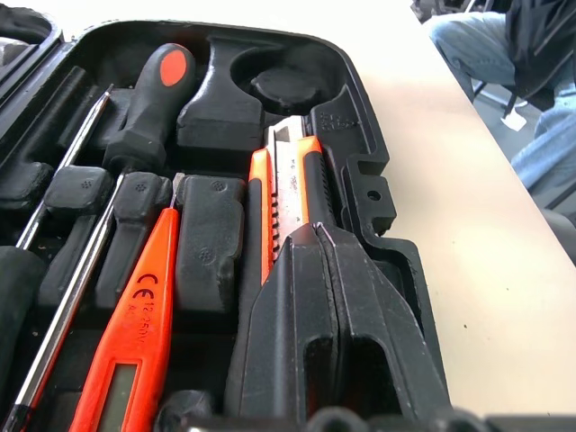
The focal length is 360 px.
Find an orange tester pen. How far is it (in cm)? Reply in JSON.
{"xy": [135, 332], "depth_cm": 9.1}
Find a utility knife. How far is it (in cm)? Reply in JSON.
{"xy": [289, 181], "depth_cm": 13.6}
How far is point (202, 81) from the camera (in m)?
0.181
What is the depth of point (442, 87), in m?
0.241
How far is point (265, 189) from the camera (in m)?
0.132
